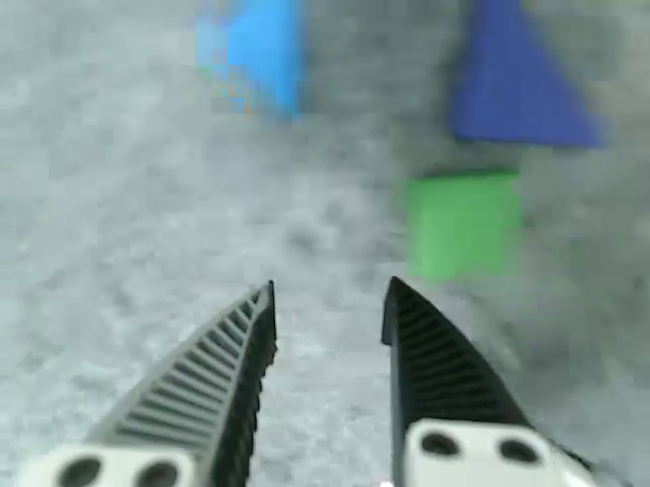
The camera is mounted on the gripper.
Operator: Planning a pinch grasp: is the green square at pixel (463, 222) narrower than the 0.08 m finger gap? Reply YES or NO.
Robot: YES.
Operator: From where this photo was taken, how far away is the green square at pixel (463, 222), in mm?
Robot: 153 mm.
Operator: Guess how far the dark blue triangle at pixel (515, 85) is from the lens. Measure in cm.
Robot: 13.7 cm.
